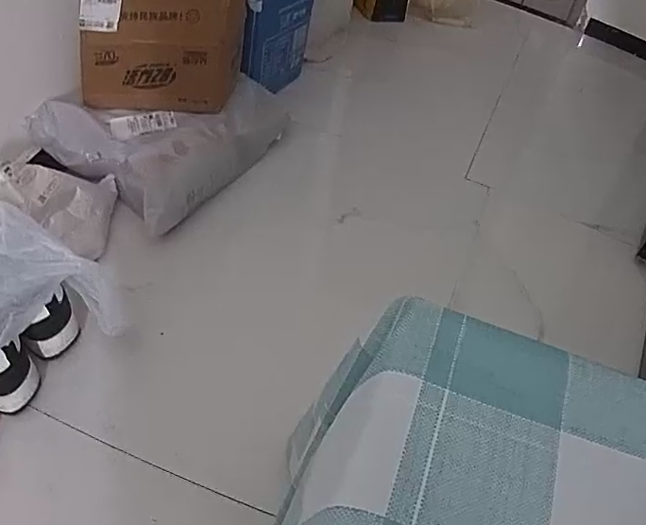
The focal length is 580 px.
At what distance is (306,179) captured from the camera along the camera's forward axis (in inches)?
42.59

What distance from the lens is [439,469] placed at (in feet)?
0.78

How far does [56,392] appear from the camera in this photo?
71.6 cm

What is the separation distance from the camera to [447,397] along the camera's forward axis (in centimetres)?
26.6

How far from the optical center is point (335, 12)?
139.9 cm

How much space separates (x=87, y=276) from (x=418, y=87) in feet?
3.26

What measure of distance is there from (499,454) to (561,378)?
0.213 feet

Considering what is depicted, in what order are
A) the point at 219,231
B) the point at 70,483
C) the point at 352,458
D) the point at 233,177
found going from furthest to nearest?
the point at 233,177 > the point at 219,231 > the point at 70,483 > the point at 352,458

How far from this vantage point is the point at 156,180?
2.883ft

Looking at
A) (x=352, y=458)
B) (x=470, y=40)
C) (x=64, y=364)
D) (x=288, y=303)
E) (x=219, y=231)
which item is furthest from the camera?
(x=470, y=40)

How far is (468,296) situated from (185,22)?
64.5cm

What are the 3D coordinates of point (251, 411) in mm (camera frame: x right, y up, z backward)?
(-95, -187, -730)

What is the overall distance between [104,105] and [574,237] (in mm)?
911

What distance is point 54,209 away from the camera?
2.783ft

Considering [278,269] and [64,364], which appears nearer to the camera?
[64,364]

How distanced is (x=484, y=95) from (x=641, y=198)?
0.49 metres

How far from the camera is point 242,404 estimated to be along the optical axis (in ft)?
2.41

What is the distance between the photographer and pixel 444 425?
0.25 meters

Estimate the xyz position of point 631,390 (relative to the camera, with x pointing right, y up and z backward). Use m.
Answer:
(0.169, -0.067, -0.283)

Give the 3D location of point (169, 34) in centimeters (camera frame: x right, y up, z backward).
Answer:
(-26.1, 37.5, -87.9)

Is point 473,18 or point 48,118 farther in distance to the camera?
point 473,18

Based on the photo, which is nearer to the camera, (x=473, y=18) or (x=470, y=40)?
(x=470, y=40)

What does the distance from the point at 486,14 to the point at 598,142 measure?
2.799ft
